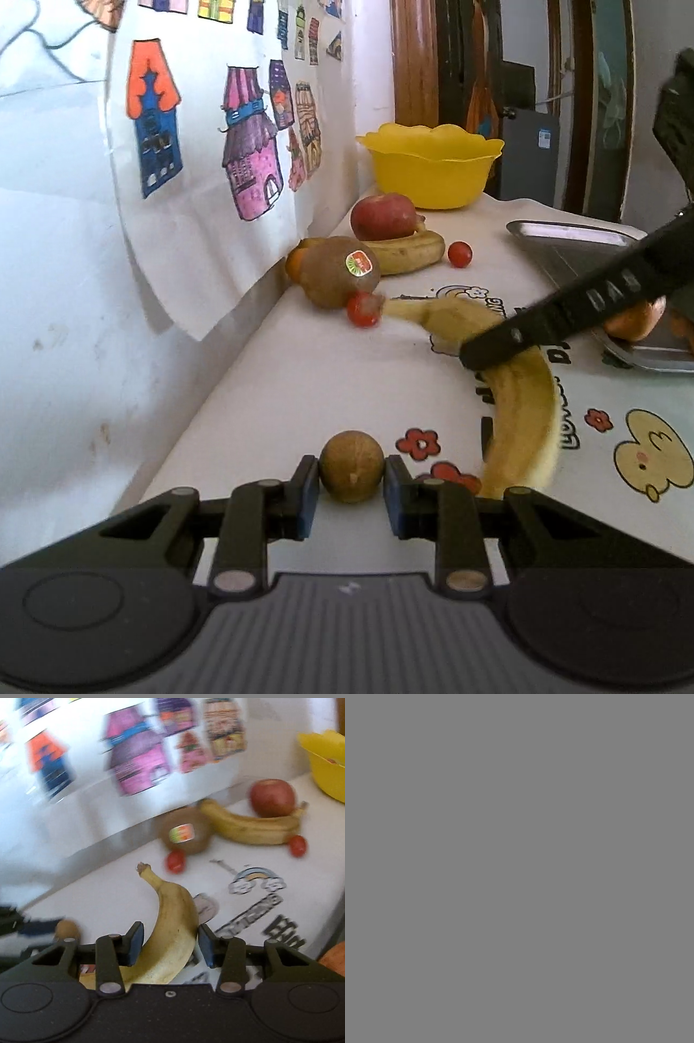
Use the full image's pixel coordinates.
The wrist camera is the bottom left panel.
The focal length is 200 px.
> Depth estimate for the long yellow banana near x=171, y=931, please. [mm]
Around 120 mm.
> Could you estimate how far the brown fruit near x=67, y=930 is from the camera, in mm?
Maybe 186 mm.
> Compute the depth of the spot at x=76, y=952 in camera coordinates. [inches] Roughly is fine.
Roughly 3 in from the viewpoint.
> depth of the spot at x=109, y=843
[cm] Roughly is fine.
I'd say 27 cm.
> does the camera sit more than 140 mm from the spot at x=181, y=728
yes
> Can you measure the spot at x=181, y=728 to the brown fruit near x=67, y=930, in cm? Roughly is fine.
They're about 27 cm apart.
